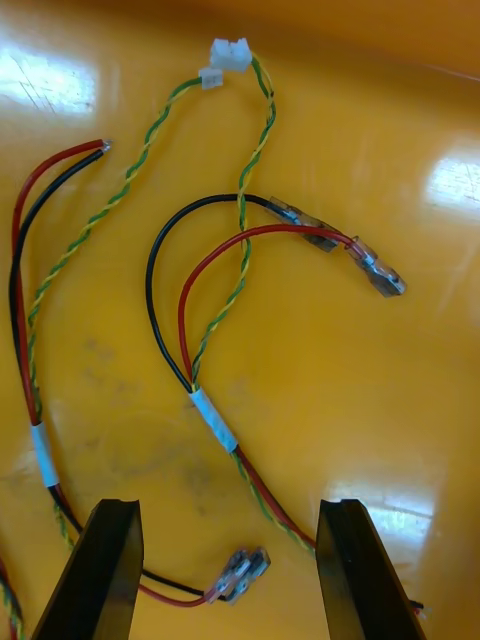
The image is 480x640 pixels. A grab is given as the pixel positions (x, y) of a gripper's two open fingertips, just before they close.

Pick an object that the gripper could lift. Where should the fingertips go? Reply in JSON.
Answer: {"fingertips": [[226, 129], [258, 1]]}

